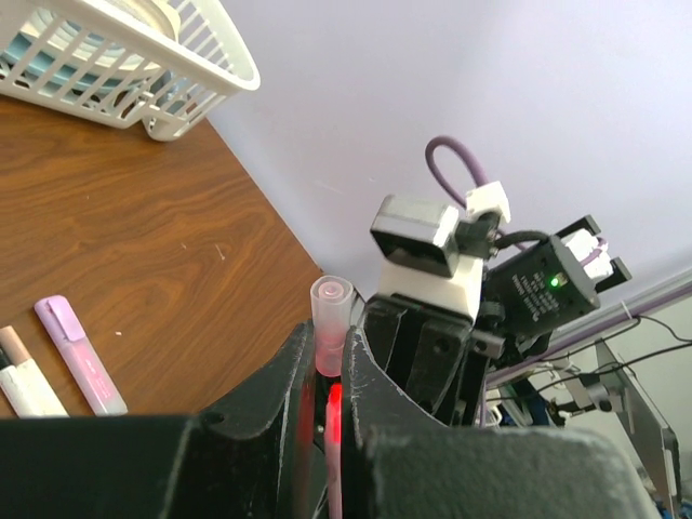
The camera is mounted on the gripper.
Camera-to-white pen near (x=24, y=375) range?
It's roughly 30.7 centimetres from the lens.

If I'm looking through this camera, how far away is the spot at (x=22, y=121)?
Maybe 43.1 centimetres.

